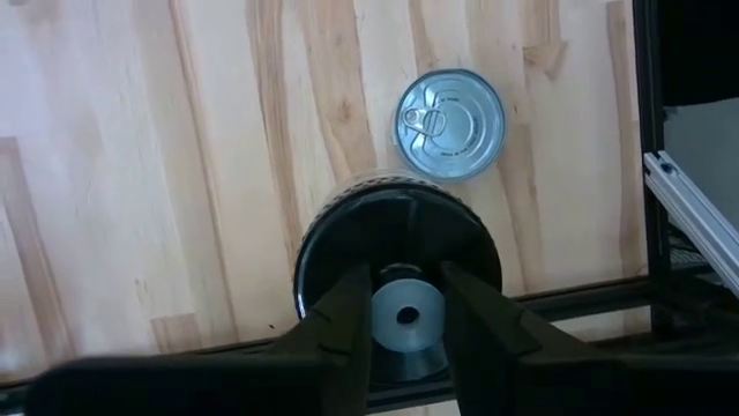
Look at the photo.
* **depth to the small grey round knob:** 0.09 m
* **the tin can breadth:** 0.08 m
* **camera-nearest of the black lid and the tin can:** the black lid
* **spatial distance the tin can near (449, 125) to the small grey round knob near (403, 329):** 0.22 m
